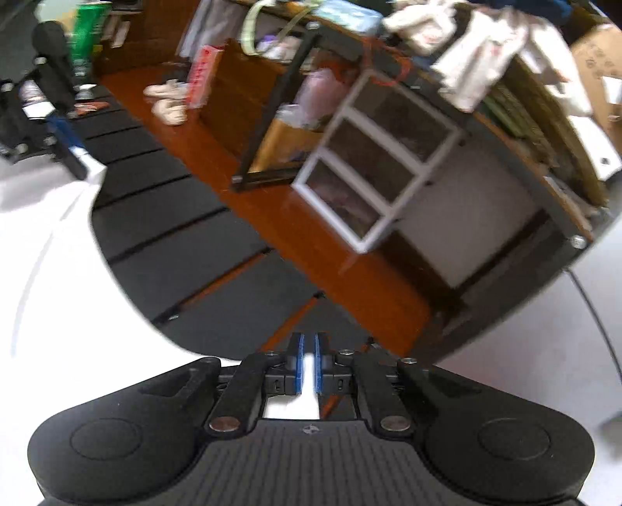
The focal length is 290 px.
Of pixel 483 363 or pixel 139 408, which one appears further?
pixel 483 363

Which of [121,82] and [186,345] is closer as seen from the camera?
[186,345]

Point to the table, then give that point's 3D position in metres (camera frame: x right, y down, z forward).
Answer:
(518,172), at (0.445, -0.214, 0.482)

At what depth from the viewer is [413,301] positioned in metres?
1.188

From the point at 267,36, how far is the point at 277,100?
47.3 centimetres

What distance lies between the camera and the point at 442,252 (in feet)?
3.882

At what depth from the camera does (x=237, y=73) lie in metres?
1.026

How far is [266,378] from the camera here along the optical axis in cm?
8.5

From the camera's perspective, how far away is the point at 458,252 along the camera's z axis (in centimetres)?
114.0

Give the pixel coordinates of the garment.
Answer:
[58, 311]

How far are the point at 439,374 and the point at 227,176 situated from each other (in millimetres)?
1182

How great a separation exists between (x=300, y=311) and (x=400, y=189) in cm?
91.3

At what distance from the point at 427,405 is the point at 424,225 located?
123.4cm

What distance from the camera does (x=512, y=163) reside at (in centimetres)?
48.4

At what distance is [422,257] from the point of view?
1248 mm

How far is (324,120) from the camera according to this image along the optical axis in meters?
1.066

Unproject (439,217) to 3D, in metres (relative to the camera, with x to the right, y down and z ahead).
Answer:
(0.538, -0.227, 1.131)

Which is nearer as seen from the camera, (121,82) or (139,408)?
(139,408)

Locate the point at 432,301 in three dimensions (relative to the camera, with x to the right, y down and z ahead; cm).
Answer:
(53.9, 13.8, 122.9)
